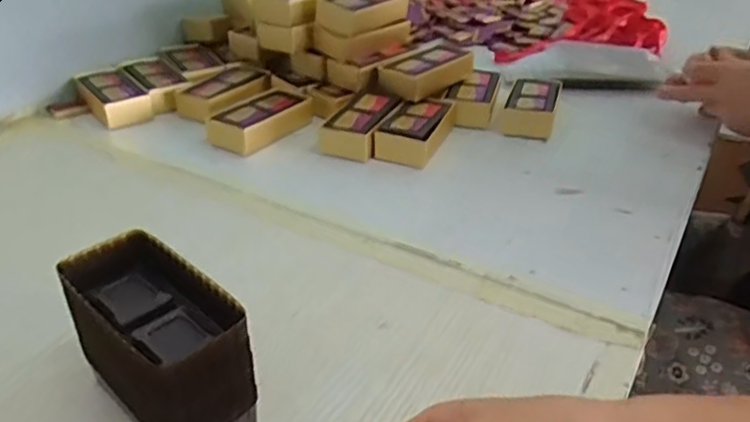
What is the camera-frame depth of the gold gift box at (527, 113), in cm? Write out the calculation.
Edges: (533, 78), (522, 137)
Physical size across the line of sight ≈ 7.1 cm
Apparent size = √((533 - 522)² + (137 - 78)²) = 60 px
Focal length ≈ 640 px
Distance = focal length × physical size / apparent size = 640 × 7.1 / 60 = 75.7 cm
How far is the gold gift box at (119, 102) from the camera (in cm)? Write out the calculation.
Edges: (74, 78), (154, 116)
Physical size across the line of sight ≈ 10.6 cm
Apparent size = √((154 - 74)² + (116 - 78)²) = 89 px
Distance = focal length × physical size / apparent size = 640 × 10.6 / 89 = 76.2 cm
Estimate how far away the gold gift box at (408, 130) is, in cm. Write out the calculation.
Edges: (373, 132), (450, 132)
Physical size across the line of sight ≈ 8.3 cm
Apparent size = 450 - 373 = 77 px
Distance = focal length × physical size / apparent size = 640 × 8.3 / 77 = 69.0 cm
